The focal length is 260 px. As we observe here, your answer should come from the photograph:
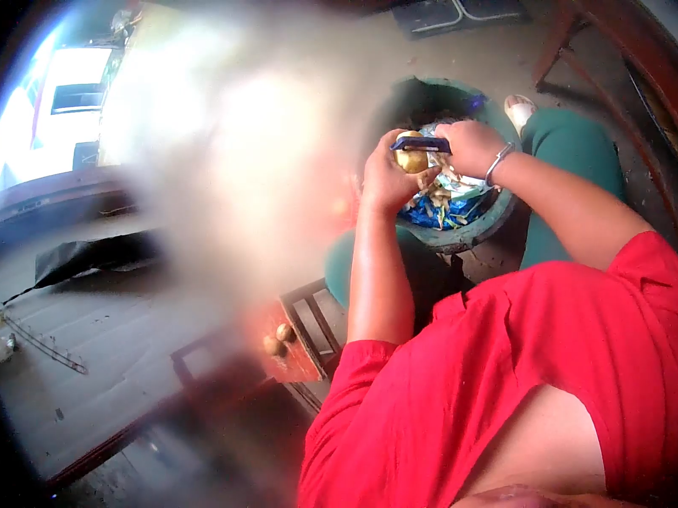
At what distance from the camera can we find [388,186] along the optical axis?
0.32 m

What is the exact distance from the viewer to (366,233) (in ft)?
1.10

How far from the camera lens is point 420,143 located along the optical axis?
0.31m

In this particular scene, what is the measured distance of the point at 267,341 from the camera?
0.77 m

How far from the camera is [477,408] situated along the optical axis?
0.453 ft

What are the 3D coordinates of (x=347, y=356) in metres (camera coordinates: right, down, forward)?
(0.008, 0.121, 0.294)

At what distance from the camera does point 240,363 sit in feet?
2.88

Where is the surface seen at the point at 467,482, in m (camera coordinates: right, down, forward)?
(0.078, 0.151, 0.105)

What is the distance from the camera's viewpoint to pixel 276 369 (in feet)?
2.74

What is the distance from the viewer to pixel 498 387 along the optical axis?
0.14 meters

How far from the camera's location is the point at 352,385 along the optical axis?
246mm
